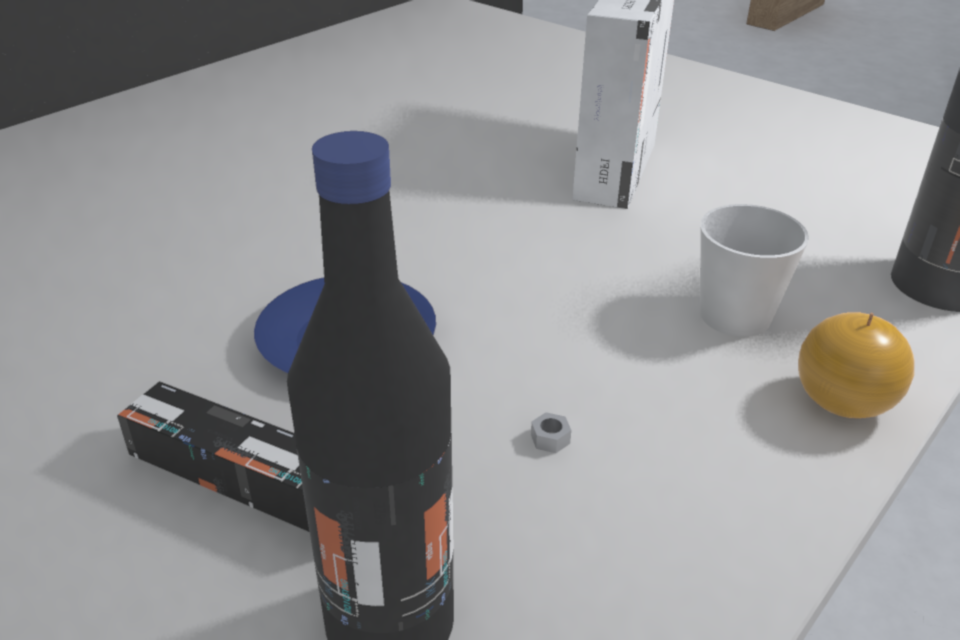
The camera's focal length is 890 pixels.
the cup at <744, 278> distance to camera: 70.7 centimetres
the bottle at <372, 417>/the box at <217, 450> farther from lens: The box
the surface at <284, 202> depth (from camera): 93.2 centimetres
